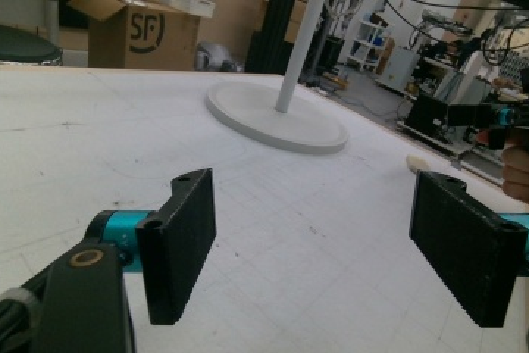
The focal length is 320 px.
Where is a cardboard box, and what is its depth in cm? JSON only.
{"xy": [141, 33], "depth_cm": 160.0}
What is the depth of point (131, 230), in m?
0.076
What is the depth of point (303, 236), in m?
0.249
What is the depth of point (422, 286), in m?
0.243
